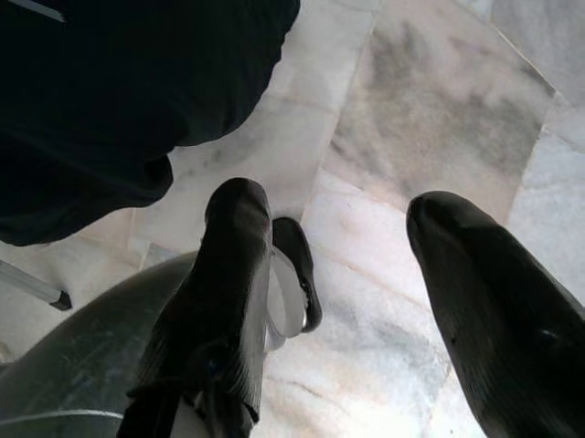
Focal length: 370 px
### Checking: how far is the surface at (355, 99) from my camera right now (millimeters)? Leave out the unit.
618

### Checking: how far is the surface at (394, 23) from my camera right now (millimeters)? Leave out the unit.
612

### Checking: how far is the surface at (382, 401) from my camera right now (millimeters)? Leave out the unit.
612

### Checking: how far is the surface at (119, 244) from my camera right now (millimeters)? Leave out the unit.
668

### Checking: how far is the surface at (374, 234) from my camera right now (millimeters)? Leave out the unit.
613

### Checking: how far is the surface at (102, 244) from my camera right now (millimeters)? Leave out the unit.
672

